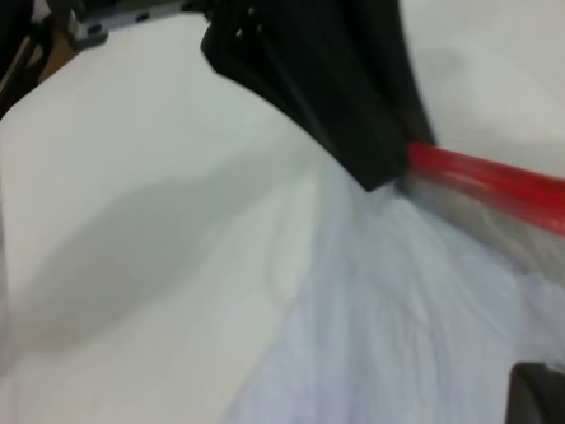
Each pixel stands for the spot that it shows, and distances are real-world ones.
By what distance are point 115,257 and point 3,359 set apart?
112mm

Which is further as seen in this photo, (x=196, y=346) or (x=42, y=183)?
(x=42, y=183)

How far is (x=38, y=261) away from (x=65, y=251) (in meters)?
0.026

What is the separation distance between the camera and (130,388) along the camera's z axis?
18.11 inches

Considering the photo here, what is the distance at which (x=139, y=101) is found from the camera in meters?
0.631

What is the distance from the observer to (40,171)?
0.649 meters

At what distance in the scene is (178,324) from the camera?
0.469m

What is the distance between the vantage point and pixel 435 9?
50.7 centimetres

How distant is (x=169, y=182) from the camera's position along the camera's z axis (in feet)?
1.799

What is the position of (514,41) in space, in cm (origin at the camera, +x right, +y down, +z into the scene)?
(13.5, -10.0, 45.5)

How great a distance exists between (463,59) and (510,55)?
2.9cm

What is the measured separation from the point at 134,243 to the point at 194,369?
0.411 ft

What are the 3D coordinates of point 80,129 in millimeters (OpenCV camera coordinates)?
(-171, -70, 655)

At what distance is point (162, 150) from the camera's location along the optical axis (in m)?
0.574

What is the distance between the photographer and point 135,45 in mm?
688

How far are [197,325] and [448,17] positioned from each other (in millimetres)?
250

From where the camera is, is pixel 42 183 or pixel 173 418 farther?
pixel 42 183

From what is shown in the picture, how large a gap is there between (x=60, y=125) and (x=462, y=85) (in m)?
0.371

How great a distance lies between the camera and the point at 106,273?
0.530 m

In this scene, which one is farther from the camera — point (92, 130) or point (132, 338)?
point (92, 130)

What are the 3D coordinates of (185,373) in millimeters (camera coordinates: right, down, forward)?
(-55, 92, 442)
